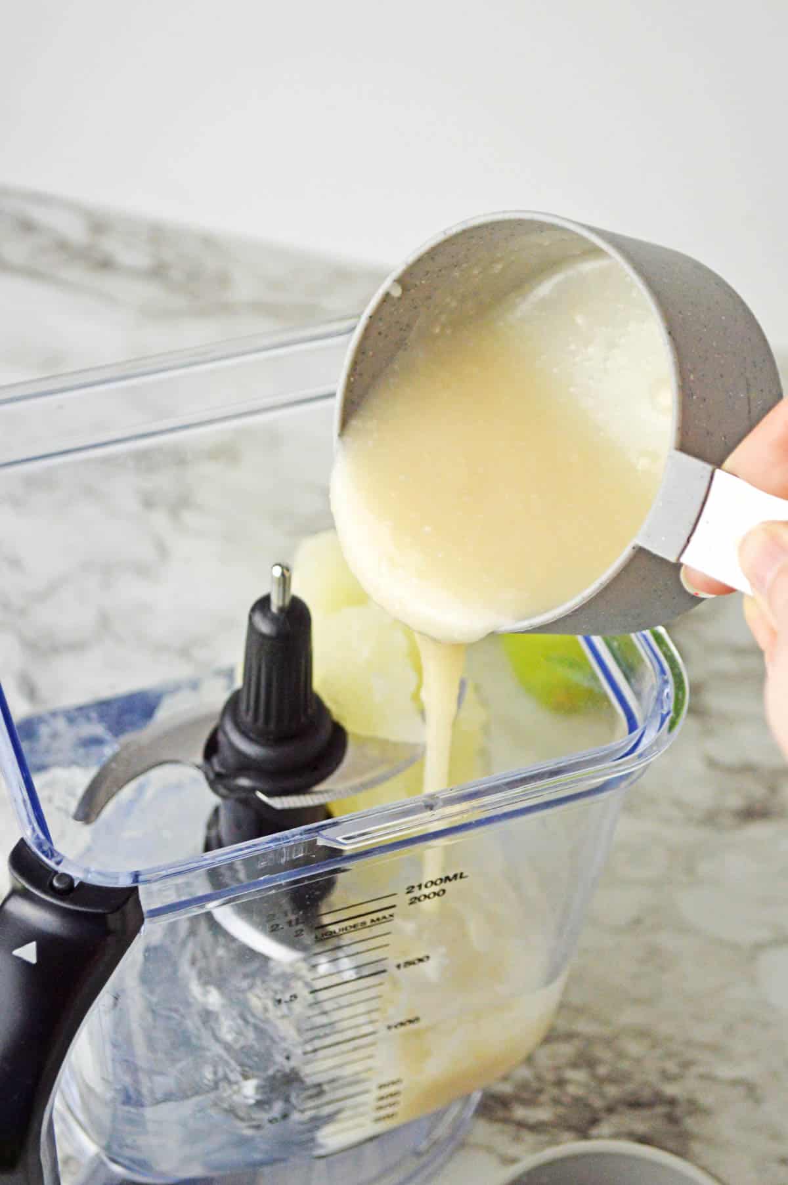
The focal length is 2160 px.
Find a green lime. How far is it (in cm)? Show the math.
Position in the image: (553, 671)
Endpoints: (503, 634), (599, 704)
Size in pixels = √((599 - 503)² + (704 - 634)²) = 119 px
Physical size ≈ 3.8 cm
Depth = focal length · physical size / size in pixels = 2160 · 3.8 / 119 = 69.0 cm
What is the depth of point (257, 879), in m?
0.581
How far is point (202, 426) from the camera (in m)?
0.705
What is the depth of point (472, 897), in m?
0.639
